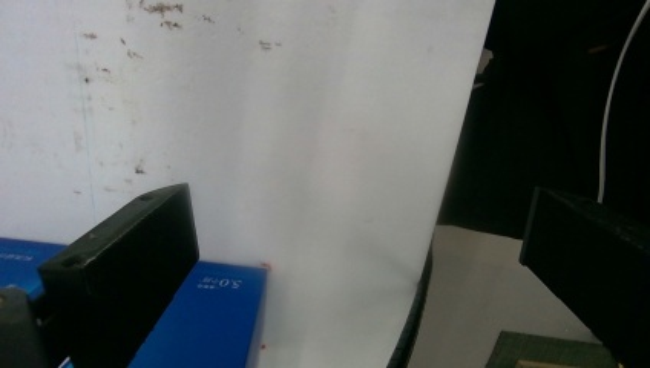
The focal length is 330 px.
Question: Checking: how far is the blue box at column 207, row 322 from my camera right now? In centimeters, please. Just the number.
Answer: 23.4

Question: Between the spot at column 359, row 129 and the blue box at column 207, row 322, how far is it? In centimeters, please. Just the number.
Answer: 18.3

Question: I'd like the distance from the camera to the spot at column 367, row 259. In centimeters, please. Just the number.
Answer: 30.7

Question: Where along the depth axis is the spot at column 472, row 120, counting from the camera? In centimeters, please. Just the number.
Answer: 40.7

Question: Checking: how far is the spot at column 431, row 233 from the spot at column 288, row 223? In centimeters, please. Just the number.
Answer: 12.9

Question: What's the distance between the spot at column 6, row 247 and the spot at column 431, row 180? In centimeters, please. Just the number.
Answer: 36.0

